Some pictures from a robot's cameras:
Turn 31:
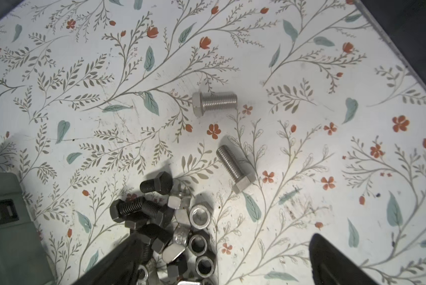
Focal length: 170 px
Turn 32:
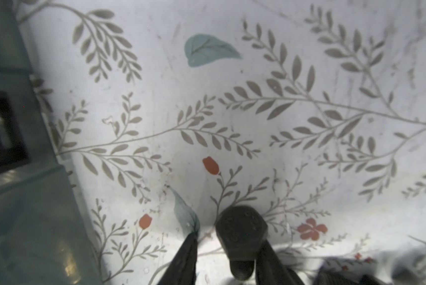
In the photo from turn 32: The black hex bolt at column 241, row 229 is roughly 2.2 centimeters across.
